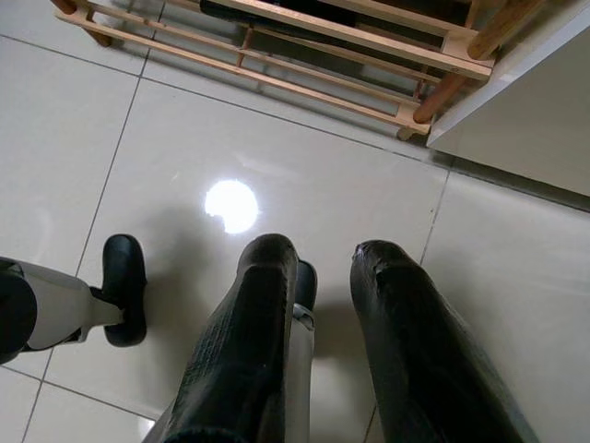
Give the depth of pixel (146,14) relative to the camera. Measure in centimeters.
70.3
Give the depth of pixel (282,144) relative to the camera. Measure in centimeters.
69.0
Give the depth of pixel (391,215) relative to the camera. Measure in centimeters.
67.3
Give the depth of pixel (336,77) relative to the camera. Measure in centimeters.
66.7
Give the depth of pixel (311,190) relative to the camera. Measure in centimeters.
68.4
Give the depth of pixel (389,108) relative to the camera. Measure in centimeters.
63.0
